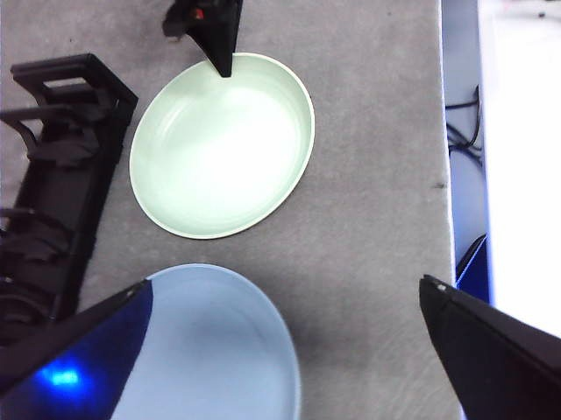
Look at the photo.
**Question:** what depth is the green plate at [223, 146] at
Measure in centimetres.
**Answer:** Somewhere near 42.3 centimetres.

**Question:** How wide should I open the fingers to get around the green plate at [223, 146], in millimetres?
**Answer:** Just about 203 millimetres.

